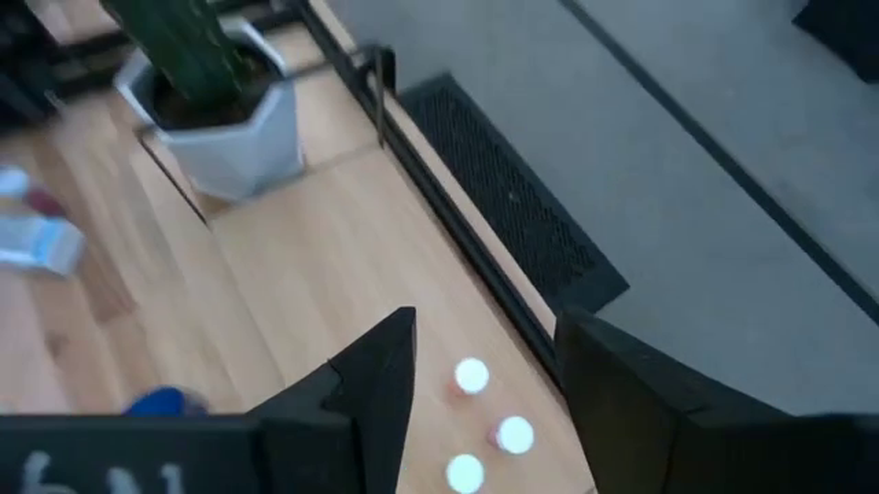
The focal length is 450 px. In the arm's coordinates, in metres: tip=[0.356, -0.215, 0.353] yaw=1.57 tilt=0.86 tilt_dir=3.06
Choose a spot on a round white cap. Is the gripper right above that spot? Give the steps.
Round white cap: pixel (464, 472)
Going straight down, the gripper lands at: (422, 440)
Gap right in the image ≈ 0.028 m
Gap up in the image ≈ -0.026 m
Image right, in the arm's axes = (cos(yaw), sin(yaw)) = (cos(1.57), sin(1.57)) = (0.001, 1.000)
Image up, in the arm's axes = (-sin(yaw), cos(yaw)) = (-1.000, 0.001)
Move = gap right × image right + gap up × image up = 0.028 × (0.001, 1.000) + (-0.026) × (-1.000, 0.001) = (0.026, 0.028) m
Target = tip + move = (0.356, -0.215) + (0.026, 0.028) = (0.382, -0.187) m
Length of the move = √(0.026² + 0.028²) = 0.038 m
Lined up (within 0.02 m)? 0.038 ≥ 0.02, so no
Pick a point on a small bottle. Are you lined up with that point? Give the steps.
Small bottle: pixel (511, 437)
Going straight down, the gripper lands at: (422, 440)
Gap right in the image ≈ 0.063 m
Gap up in the image ≈ -0.002 m
Image right, in the arm's axes = (cos(yaw), sin(yaw)) = (cos(1.57), sin(1.57)) = (0.001, 1.000)
Image up, in the arm's axes = (-sin(yaw), cos(yaw)) = (-1.000, 0.001)
Move = gap right × image right + gap up × image up = 0.063 × (0.001, 1.000) + (-0.002) × (-1.000, 0.001) = (0.002, 0.063) m
Target = tip + move = (0.356, -0.215) + (0.002, 0.063) = (0.358, -0.152) m
Length of the move = √(0.002² + 0.063²) = 0.063 m
Lined up (within 0.02 m)? 0.063 ≥ 0.02, so no
